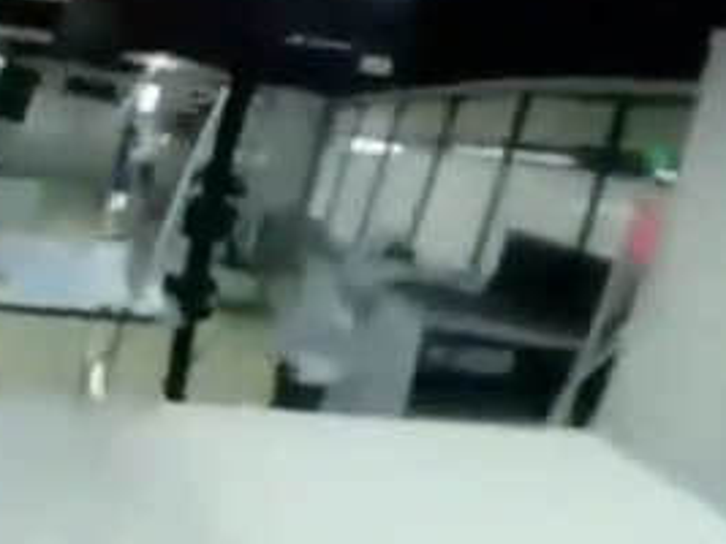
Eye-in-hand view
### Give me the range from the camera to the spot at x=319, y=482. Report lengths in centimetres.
58.9 centimetres

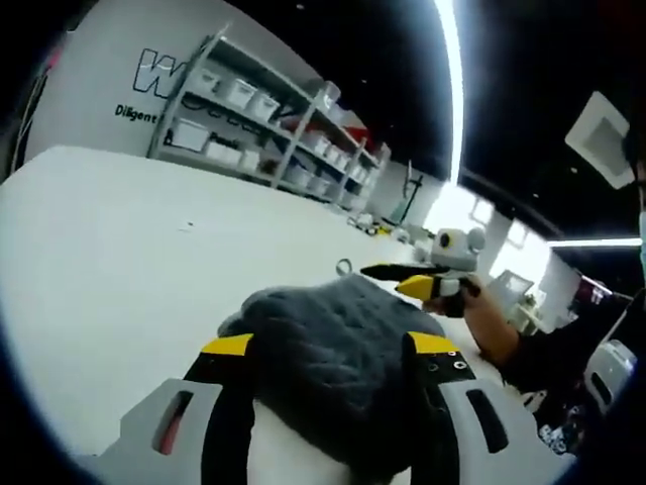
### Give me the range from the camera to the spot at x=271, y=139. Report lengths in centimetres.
285.0 centimetres

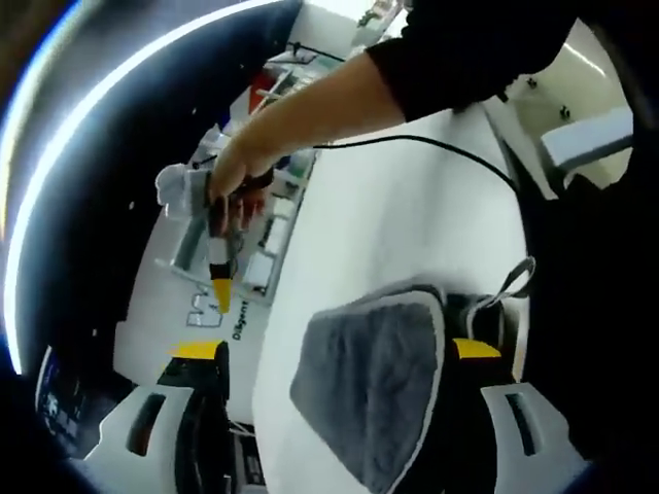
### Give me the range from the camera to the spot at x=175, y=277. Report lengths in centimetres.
229.8 centimetres

